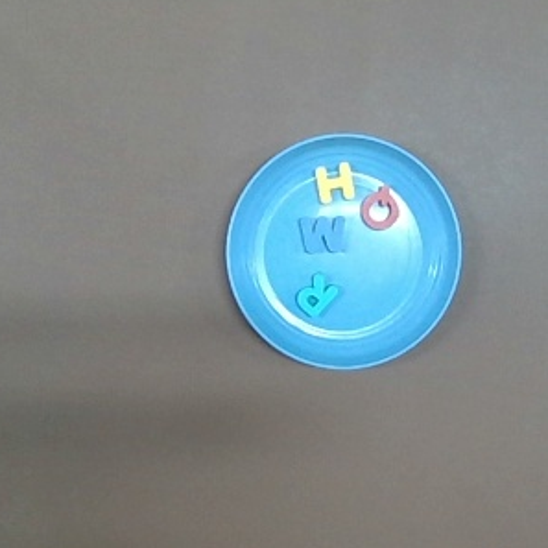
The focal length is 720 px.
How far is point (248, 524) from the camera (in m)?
0.652
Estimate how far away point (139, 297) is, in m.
0.631
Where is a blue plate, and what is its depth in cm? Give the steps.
Pixel: (344, 235)
Edge pixels: (227, 251), (460, 251)
Apparent span = 460 - 227 = 233 px
Real span ≈ 19.6 cm
Depth = focal length · real span / apparent span = 720 · 19.6 / 233 = 60.6 cm
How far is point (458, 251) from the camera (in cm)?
59.9
